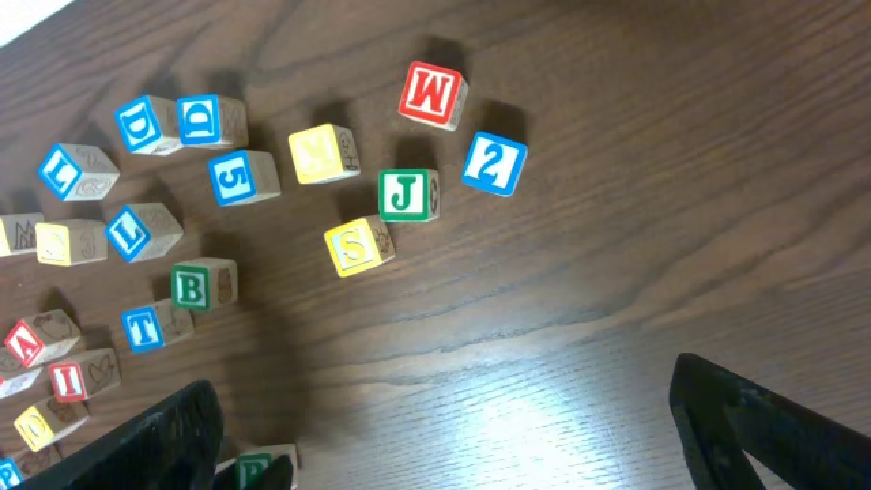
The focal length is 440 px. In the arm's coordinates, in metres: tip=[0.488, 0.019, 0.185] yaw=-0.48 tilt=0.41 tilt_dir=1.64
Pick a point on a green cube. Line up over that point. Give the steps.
Green cube: pixel (410, 203)
Spot straight below the gripper: (499, 275)
Offset right in the image ≈ -0.050 m
Offset up in the image ≈ 0.045 m
Image right, in the arm's axes = (cos(yaw), sin(yaw)) = (cos(-0.48), sin(-0.48)) = (0.887, -0.462)
Image up, in the arm's axes = (-sin(yaw), cos(yaw)) = (0.462, 0.887)
Move = offset right × image right + offset up × image up = -0.050 × (0.887, -0.462) + 0.045 × (0.462, 0.887) = (-0.024, 0.063) m
Target = tip + move = (0.488, 0.019) + (-0.024, 0.063) = (0.464, 0.082) m
Distance to move = √((-0.024)² + 0.063²) = 0.067 m
Lined up to begin with (within 0.02 m)? 0.067 ≥ 0.02, so no
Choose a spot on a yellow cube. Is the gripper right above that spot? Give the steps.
Yellow cube: pixel (358, 240)
Spot straight below the gripper: (499, 275)
Offset right in the image ≈ -0.082 m
Offset up in the image ≈ 0.023 m
Image right, in the arm's axes = (cos(yaw), sin(yaw)) = (cos(-0.48), sin(-0.48)) = (0.887, -0.462)
Image up, in the arm's axes = (-sin(yaw), cos(yaw)) = (0.462, 0.887)
Move = offset right × image right + offset up × image up = -0.082 × (0.887, -0.462) + 0.023 × (0.462, 0.887) = (-0.062, 0.058) m
Target = tip + move = (0.488, 0.019) + (-0.062, 0.058) = (0.426, 0.077) m
Distance to move = √((-0.062)² + 0.058²) = 0.085 m
Lined up (within 0.02 m)? 0.085 ≥ 0.02, so no
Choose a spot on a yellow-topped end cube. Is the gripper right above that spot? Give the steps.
Yellow-topped end cube: pixel (34, 429)
Spot straight below the gripper: (499, 275)
Offset right in the image ≈ -0.361 m
Offset up in the image ≈ -0.134 m
Image right, in the arm's axes = (cos(yaw), sin(yaw)) = (cos(-0.48), sin(-0.48)) = (0.887, -0.462)
Image up, in the arm's axes = (-sin(yaw), cos(yaw)) = (0.462, 0.887)
Move = offset right × image right + offset up × image up = -0.361 × (0.887, -0.462) + (-0.134) × (0.462, 0.887) = (-0.382, 0.048) m
Target = tip + move = (0.488, 0.019) + (-0.382, 0.048) = (0.106, 0.067) m
Distance to move = √((-0.382)² + 0.048²) = 0.385 m
Lined up (within 0.02 m)? 0.385 ≥ 0.02, so no
